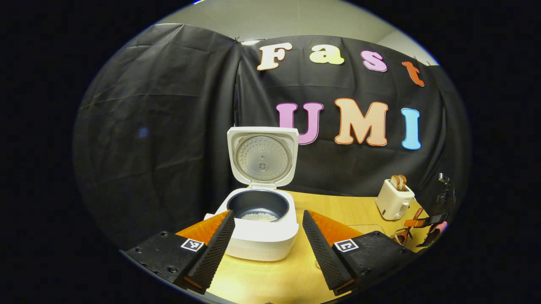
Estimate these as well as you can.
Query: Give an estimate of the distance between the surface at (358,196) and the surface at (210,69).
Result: 129.7 cm
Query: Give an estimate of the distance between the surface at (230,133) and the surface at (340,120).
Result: 58.7 cm
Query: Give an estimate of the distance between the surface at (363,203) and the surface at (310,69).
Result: 92.9 cm
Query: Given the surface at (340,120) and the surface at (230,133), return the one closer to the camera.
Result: The surface at (230,133)
